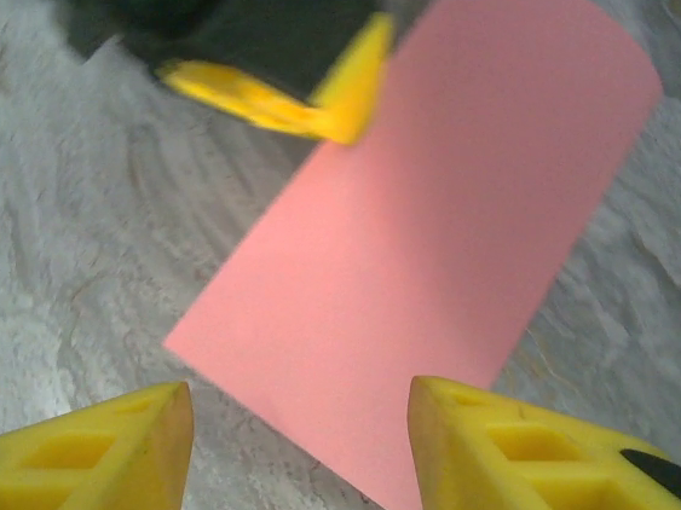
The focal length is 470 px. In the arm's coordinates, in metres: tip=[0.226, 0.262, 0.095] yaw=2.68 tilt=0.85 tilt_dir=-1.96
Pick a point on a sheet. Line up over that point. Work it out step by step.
Sheet: pixel (439, 237)
Where the gripper would land: (318, 411)
Error right in the image: about 0.046 m
Error up in the image: about 0.060 m
Image right, in the arm's axes = (cos(yaw), sin(yaw)) = (cos(2.68), sin(2.68)) = (-0.895, 0.445)
Image up, in the arm's axes = (-sin(yaw), cos(yaw)) = (-0.445, -0.895)
Move = error right * image right + error up * image up = 0.046 * (-0.895, 0.445) + 0.060 * (-0.445, -0.895) = (-0.068, -0.033) m
Goal = tip + move = (0.226, 0.262) + (-0.068, -0.033) = (0.158, 0.229) m
Distance to move = sqrt((-0.068)^2 + (-0.033)^2) = 0.076 m
Lined up already (within 0.02 m)? 0.076 >= 0.02, so no
